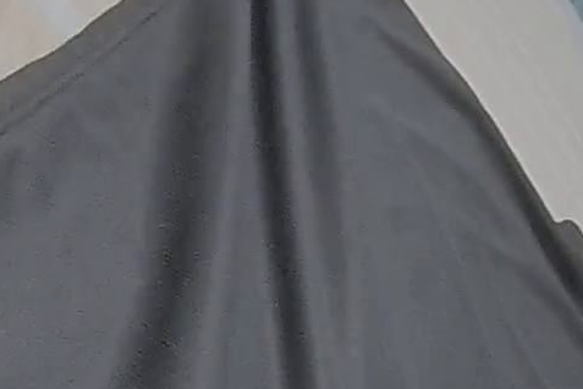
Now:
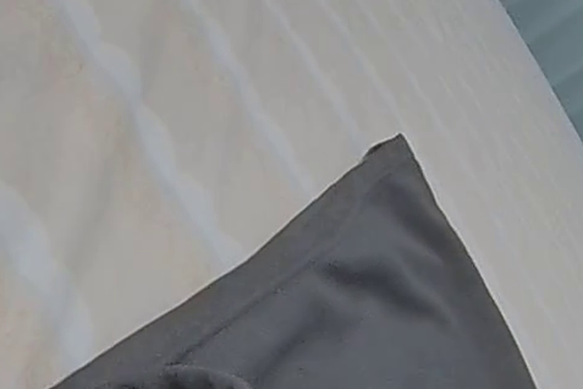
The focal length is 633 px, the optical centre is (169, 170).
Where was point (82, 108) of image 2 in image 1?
out of view
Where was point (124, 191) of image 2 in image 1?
out of view
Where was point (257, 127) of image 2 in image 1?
out of view
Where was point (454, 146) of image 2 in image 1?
out of view
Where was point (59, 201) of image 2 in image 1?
out of view
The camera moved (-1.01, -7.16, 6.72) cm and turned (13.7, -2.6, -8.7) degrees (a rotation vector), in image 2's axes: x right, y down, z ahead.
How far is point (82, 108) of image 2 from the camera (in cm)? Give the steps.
In image 1: out of view, so can't triangulate
Estimated depth ≈ 21.4 cm
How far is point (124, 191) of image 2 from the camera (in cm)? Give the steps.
In image 1: out of view, so can't triangulate
Estimated depth ≈ 21.0 cm
